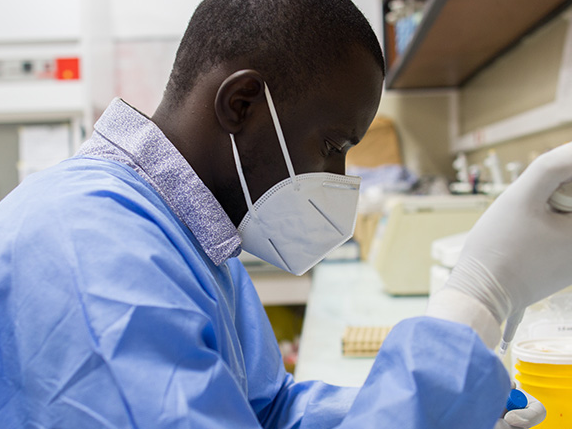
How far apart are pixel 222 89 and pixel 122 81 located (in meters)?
2.79

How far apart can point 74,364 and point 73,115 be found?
2.47 m

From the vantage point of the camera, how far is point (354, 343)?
1.35 metres

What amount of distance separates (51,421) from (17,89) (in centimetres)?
248

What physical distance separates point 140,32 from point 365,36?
113 inches

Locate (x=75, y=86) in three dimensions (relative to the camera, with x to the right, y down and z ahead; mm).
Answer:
(-913, -555, 2713)

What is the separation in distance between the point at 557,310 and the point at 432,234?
884mm

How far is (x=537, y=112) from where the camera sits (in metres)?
1.90

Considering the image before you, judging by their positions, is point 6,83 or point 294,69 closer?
point 294,69

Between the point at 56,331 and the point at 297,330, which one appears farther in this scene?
the point at 297,330

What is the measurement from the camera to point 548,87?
189 cm

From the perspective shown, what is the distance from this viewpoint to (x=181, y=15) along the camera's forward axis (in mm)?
3449

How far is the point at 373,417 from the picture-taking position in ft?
1.79

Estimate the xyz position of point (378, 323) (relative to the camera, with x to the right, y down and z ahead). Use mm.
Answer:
(243, 286, 1606)

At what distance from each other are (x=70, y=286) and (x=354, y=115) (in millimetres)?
399

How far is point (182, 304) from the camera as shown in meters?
0.56

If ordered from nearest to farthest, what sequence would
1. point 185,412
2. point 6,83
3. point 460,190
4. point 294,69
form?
point 185,412
point 294,69
point 460,190
point 6,83

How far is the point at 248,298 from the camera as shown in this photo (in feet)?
3.09

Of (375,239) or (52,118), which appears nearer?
(375,239)

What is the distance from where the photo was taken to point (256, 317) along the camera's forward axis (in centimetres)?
92

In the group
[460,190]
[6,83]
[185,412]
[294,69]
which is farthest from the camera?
[6,83]

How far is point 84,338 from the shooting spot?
516 mm

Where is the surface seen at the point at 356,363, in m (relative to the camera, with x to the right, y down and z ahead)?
(0.15, 0.32, 1.31)
